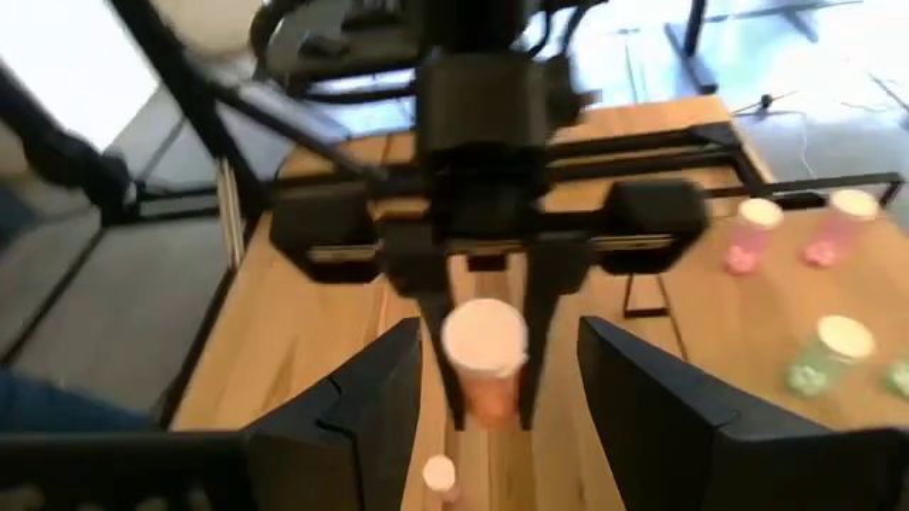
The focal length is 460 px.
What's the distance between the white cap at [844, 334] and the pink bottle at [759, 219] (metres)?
0.100 m.

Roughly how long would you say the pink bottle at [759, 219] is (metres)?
0.061 m.

